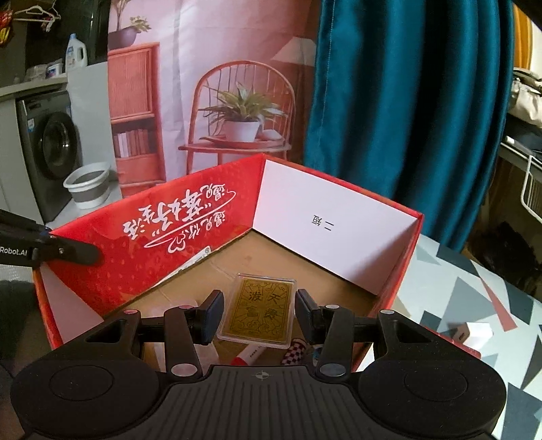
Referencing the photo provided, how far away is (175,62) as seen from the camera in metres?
0.782

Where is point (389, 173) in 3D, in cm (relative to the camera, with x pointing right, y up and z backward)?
(28.5, 13.9, -49.4)

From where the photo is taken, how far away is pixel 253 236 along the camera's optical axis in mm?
408

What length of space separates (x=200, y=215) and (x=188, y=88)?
81.6 cm

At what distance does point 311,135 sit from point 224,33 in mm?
648

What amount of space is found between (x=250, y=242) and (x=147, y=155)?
2.705 feet

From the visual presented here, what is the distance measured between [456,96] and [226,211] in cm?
49.8

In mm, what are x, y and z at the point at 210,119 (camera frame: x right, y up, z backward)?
(-200, 488, -962)

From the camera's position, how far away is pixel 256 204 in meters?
0.390

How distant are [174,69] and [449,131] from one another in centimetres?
94.5

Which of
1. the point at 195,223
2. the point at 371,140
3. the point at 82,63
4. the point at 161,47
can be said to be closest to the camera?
the point at 195,223

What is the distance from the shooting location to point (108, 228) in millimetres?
212

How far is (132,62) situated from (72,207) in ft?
4.264

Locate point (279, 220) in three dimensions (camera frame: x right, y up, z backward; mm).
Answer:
(30, 24, -375)

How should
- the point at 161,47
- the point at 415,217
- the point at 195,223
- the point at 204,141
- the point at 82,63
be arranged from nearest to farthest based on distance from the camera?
the point at 415,217 → the point at 195,223 → the point at 161,47 → the point at 204,141 → the point at 82,63

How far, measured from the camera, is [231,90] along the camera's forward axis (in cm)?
90.9

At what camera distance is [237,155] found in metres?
1.083

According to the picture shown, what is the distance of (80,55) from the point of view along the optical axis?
124.3 centimetres

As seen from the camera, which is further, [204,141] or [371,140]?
[204,141]

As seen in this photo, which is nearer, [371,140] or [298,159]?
[371,140]

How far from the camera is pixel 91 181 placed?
1446 mm

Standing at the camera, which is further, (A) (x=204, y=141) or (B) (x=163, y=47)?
(A) (x=204, y=141)

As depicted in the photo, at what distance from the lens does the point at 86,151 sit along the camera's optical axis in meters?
1.653
